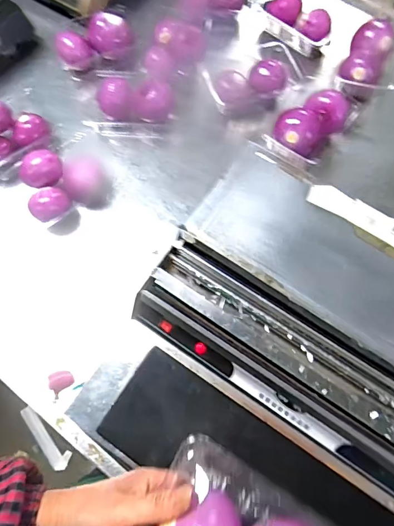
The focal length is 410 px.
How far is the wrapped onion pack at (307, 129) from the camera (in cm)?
77.6
